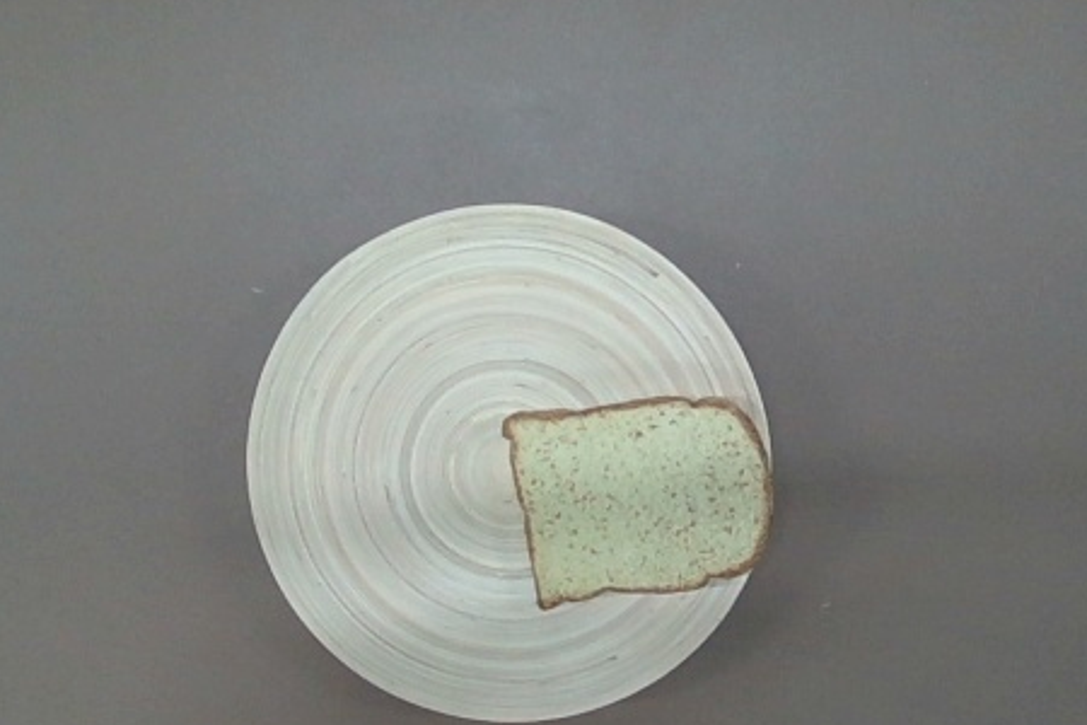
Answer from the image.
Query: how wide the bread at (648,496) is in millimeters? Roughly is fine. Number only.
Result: 141
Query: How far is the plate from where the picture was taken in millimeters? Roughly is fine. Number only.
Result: 529
